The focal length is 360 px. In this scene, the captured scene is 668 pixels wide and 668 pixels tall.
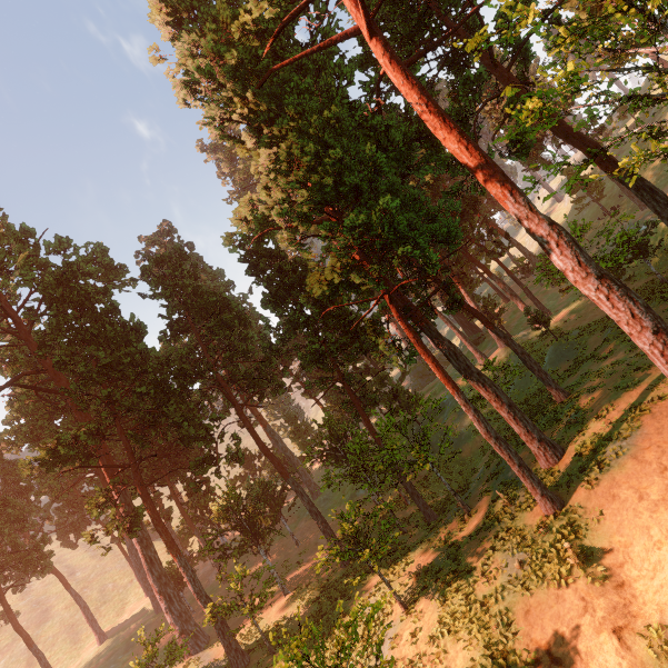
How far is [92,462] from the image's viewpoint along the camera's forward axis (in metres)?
26.3

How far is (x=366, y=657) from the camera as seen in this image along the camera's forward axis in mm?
16012

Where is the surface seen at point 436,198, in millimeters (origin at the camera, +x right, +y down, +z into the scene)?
(12060, -16012, 41622)

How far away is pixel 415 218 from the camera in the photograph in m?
16.7

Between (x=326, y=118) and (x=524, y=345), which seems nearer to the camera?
(x=326, y=118)

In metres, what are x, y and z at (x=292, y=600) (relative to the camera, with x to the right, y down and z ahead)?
(-2.99, 19.47, 26.25)

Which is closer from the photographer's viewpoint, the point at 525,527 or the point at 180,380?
the point at 525,527

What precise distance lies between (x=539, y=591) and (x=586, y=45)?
21.1 metres

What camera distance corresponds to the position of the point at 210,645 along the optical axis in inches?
1079

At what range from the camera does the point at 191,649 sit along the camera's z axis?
89.2 ft

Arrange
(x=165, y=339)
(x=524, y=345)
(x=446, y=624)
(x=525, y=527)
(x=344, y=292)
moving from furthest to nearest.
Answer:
(x=524, y=345) → (x=165, y=339) → (x=344, y=292) → (x=525, y=527) → (x=446, y=624)

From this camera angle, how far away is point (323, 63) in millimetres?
19000

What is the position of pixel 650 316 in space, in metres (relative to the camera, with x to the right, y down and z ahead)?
(10.64, -0.61, 11.88)

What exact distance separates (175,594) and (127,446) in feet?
43.1

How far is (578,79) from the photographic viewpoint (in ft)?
35.5

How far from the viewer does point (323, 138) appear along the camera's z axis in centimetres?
1560

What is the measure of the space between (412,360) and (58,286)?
27576 millimetres

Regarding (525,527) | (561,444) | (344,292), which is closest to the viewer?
(525,527)

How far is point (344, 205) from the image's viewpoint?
19040mm

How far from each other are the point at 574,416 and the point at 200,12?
31.6m

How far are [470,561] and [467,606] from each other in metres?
2.65

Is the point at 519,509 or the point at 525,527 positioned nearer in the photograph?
the point at 525,527

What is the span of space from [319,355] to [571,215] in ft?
195
